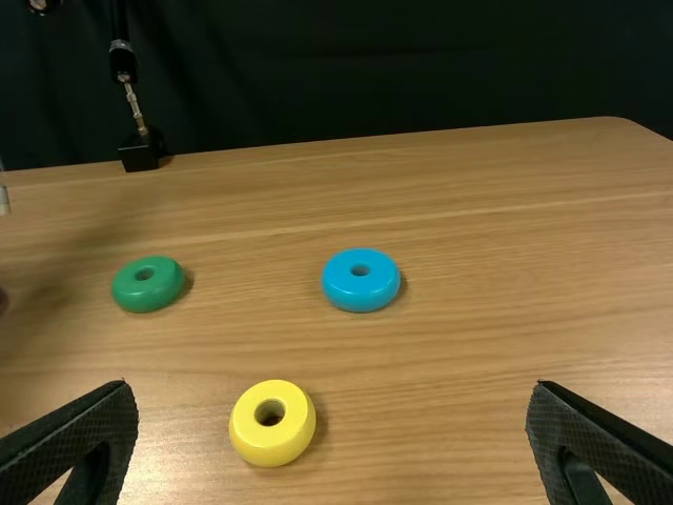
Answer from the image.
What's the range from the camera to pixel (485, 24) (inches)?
Estimated at 24.1 in.
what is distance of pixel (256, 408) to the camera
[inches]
Close to 9.1 in.
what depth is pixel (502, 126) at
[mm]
Its depth is about 601 mm.
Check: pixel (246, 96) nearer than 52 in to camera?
yes
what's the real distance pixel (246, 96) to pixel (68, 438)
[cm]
They're about 67.9 cm apart.
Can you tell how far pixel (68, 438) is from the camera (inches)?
About 2.9 in from the camera.
